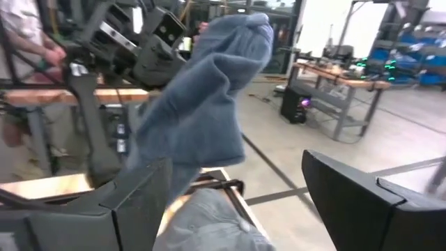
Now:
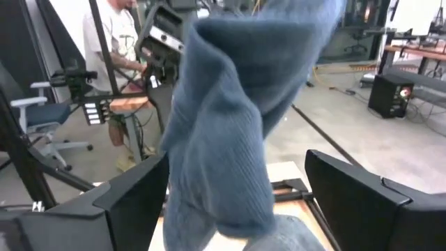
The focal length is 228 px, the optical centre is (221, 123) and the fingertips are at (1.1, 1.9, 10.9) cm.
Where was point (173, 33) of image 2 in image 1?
[119, 29]
